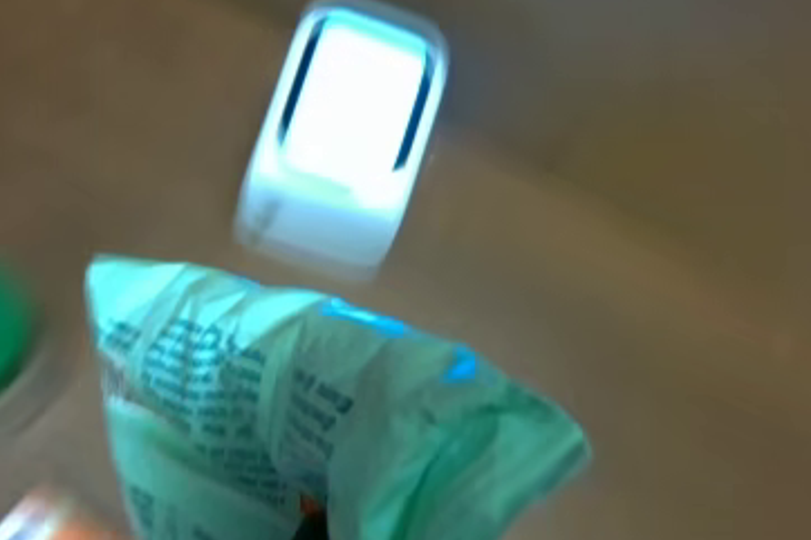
What does the lit white scanner measure across?
1) 4.4 cm
2) 9.0 cm
3) 18.3 cm
Answer: 2)
What would the lit white scanner measure tip to tip?
1) 15.8 cm
2) 7.8 cm
Answer: 1)
The pale green packet at (325, 435) from the lit white scanner at (343, 122), distance?
1) 33.3 cm
2) 17.3 cm
Answer: 1)
Work out whether the pale green packet or the lit white scanner is the more distant one.
1) the pale green packet
2) the lit white scanner
Answer: 2)
